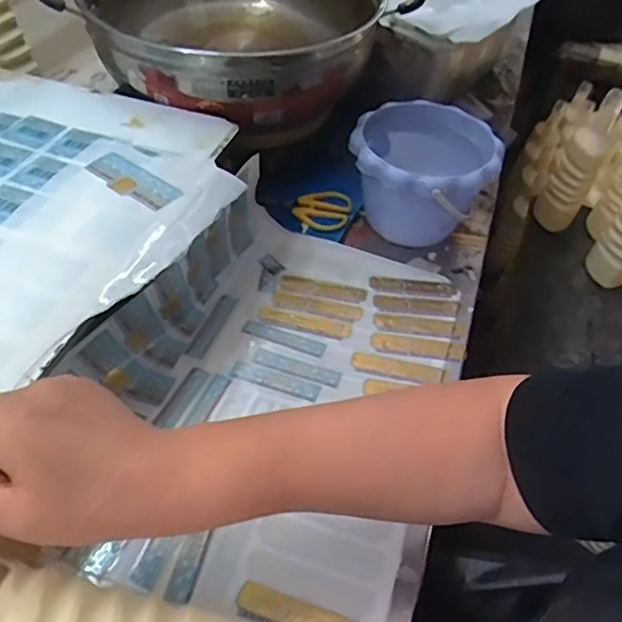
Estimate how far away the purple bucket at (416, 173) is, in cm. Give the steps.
Edges: (347, 149), (504, 149)
Physical size ~ 17.3 cm
Size in the image = 504 - 347 = 157 px
Focal length ~ 580 px
Distance = focal length * physical size / size in the image = 580 * 17.3 / 157 = 63.9 cm
